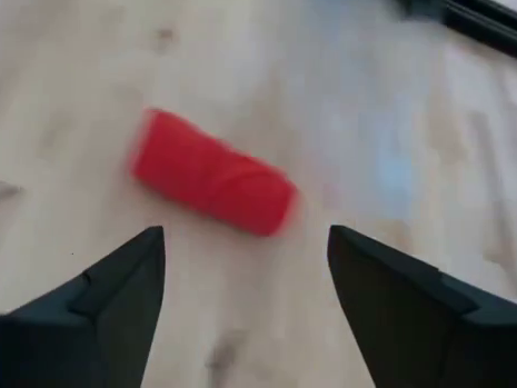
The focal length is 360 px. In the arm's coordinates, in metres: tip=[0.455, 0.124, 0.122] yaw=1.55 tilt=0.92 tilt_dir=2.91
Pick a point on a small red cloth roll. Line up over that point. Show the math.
Small red cloth roll: at (197, 171)
Going straight down, the gripper lands at: (176, 321)
Offset right in the image ≈ 0.001 m
Offset up in the image ≈ 0.082 m
Image right, in the arm's axes = (cos(yaw), sin(yaw)) = (cos(1.55), sin(1.55)) = (0.021, 1.000)
Image up, in the arm's axes = (-sin(yaw), cos(yaw)) = (-1.000, 0.021)
Move = offset right × image right + offset up × image up = 0.001 × (0.021, 1.000) + 0.082 × (-1.000, 0.021) = (-0.082, 0.003) m
Target = tip + move = (0.455, 0.124) + (-0.082, 0.003) = (0.373, 0.127) m
Length of the move = √((-0.082)² + 0.003²) = 0.082 m
Lined up before moving (within 0.02 m)? 0.082 ≥ 0.02, so no
